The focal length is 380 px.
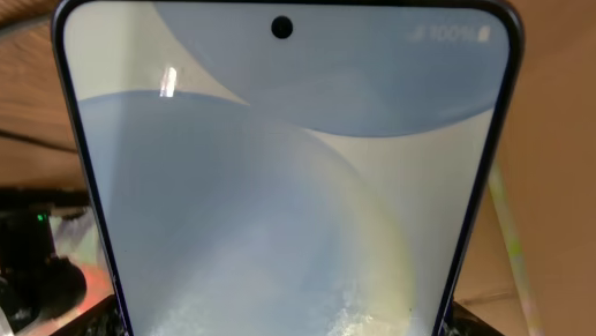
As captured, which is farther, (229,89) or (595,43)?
(595,43)

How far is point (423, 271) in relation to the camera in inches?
3.15

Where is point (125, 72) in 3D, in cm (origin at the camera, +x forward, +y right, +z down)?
(6.3, -2.9, -1.6)

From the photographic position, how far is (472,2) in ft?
0.196

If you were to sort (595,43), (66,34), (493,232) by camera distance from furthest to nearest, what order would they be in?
1. (493,232)
2. (595,43)
3. (66,34)

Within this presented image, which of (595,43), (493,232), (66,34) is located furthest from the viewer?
(493,232)

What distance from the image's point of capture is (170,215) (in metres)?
0.074

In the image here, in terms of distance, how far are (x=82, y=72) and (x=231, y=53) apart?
0.026 m

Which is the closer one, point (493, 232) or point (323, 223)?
point (323, 223)

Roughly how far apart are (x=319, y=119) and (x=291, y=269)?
3.3cm

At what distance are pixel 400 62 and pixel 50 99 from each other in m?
0.241

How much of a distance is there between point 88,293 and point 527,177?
0.814 m

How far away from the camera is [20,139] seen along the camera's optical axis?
279mm

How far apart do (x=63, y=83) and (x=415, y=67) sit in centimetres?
6.0

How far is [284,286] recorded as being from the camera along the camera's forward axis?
82 millimetres

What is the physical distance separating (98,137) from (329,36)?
4.5cm

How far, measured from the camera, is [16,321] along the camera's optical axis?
1.342ft

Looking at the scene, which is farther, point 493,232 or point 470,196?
point 493,232

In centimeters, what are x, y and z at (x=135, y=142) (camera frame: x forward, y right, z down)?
(6.8, -3.0, -0.5)

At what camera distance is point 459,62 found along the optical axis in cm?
6.3

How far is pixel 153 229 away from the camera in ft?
0.246

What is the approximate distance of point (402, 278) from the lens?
8.1 centimetres

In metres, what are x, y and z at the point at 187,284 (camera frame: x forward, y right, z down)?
(0.081, -0.024, 0.026)
